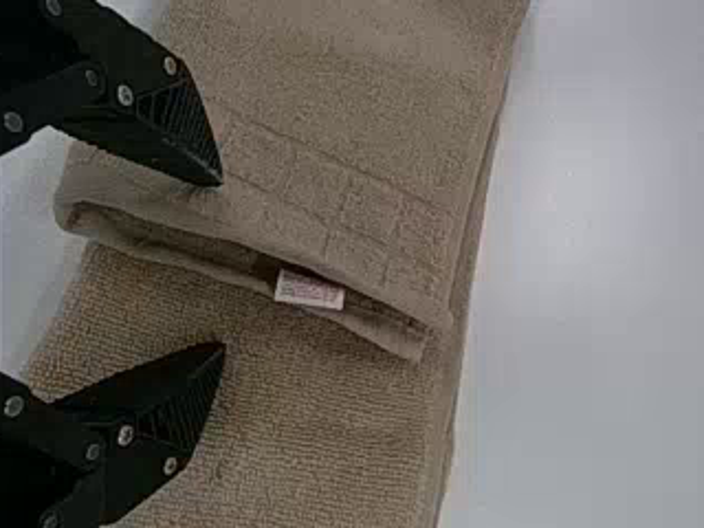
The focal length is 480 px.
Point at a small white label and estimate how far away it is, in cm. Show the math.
Pixel: (309, 291)
Opposite edges: (276, 284), (344, 301)
Span in pixels = sqrt((344 - 276)^2 + (301 - 284)^2) = 70 px
True span ≈ 2.8 cm
Depth = focal length * true span / span in pixels = 480 * 2.8 / 70 = 19.2 cm
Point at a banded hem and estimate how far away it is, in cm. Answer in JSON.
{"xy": [287, 216], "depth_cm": 19.9}
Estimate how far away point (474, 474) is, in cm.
21.9
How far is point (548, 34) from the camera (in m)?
0.329
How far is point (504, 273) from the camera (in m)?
0.255
